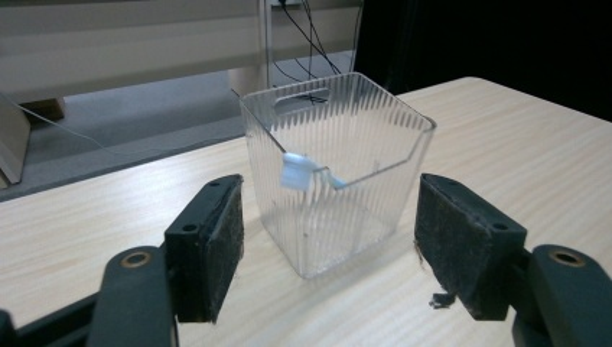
How broad is the container? In inches, please.
Answer:
5.0 in
Give the depth of the container relative to the camera. In inches, please.
Answer:
11.4 in
